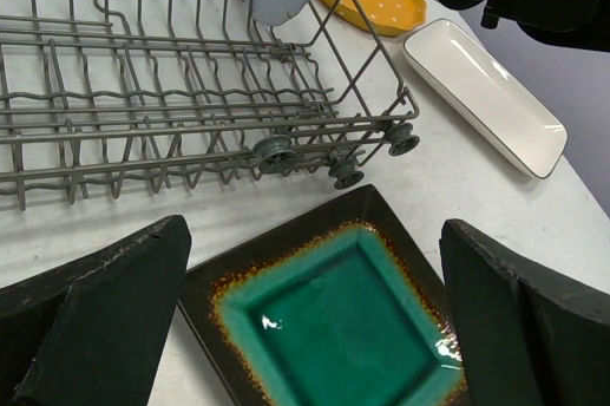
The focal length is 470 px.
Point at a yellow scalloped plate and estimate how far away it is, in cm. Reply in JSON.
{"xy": [397, 10], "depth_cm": 66.5}
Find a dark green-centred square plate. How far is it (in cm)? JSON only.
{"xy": [320, 320], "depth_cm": 35.5}
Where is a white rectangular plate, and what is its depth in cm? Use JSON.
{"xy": [448, 59], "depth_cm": 65.7}
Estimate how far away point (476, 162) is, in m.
0.572
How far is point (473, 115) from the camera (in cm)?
58.7
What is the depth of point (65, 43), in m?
0.389
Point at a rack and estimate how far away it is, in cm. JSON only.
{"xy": [118, 65], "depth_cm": 40.7}
